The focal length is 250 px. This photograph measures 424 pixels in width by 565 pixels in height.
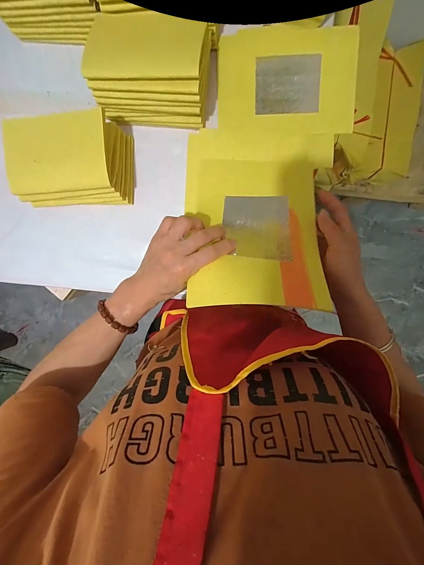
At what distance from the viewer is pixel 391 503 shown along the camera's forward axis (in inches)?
5.50

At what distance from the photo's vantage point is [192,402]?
7.08 inches

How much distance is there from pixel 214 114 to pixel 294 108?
13.6 cm

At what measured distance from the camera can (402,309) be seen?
1369 millimetres

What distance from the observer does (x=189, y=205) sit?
37.1 cm

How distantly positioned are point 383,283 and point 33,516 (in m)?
1.61

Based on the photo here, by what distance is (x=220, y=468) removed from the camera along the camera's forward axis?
152mm

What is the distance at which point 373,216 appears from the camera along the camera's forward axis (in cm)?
131.4

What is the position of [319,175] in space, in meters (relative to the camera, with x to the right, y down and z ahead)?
(0.452, -0.452, 1.060)

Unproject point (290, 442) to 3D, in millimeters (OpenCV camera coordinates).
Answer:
(49, 100, 158)

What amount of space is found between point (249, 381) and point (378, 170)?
3.870 feet

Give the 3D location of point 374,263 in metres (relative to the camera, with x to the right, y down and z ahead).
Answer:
(0.821, -0.095, 1.275)

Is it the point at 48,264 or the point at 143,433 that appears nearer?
the point at 143,433

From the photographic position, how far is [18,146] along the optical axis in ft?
1.21

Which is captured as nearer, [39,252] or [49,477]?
[49,477]

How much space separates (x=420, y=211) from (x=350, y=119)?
1.28 m

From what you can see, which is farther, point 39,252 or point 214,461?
point 39,252

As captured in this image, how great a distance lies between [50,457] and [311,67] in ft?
2.01

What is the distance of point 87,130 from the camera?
356mm

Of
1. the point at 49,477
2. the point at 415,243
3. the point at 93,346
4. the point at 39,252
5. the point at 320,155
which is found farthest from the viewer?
the point at 415,243

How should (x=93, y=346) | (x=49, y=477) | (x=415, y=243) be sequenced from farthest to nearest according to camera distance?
(x=415, y=243)
(x=93, y=346)
(x=49, y=477)

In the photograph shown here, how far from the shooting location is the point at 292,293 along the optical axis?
26.7 cm

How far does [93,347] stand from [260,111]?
0.46 meters
